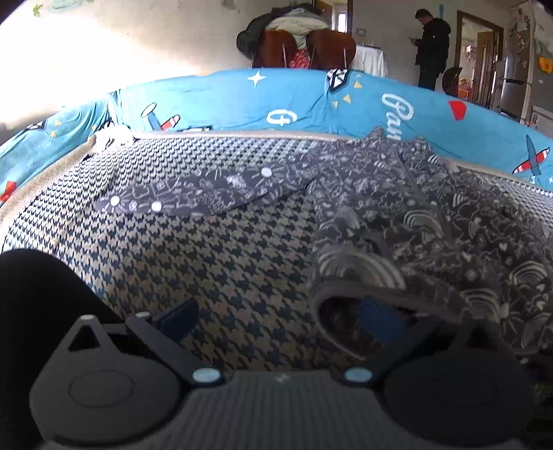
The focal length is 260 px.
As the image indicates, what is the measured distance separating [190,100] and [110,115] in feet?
0.97

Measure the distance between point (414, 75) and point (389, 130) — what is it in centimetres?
364.2

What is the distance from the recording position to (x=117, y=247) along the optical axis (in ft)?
0.97

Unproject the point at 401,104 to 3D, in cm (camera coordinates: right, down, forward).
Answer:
(28.8, -32.4, 51.4)

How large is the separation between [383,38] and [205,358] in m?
4.36

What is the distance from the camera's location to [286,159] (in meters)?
0.45

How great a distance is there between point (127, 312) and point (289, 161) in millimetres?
354

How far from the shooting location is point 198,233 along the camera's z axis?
1.047 ft

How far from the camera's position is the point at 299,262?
282 millimetres

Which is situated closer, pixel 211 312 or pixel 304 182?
pixel 211 312

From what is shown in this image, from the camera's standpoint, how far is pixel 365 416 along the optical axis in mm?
45

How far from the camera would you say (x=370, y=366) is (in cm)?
6.3

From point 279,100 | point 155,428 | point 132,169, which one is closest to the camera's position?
point 155,428

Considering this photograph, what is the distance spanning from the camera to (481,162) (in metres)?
0.51

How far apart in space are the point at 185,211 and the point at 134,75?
1136mm

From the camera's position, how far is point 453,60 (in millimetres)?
2552

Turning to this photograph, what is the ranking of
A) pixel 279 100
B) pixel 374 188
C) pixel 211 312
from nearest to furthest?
pixel 211 312 < pixel 374 188 < pixel 279 100

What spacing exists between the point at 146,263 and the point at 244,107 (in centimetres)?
48.8

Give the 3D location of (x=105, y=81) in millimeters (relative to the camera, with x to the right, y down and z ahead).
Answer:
(-800, -712, 799)

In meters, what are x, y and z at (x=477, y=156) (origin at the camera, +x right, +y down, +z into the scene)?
(0.512, -0.215, 0.505)

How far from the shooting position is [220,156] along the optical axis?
19.94 inches

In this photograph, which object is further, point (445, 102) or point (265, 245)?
point (445, 102)

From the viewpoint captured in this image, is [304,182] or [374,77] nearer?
[304,182]
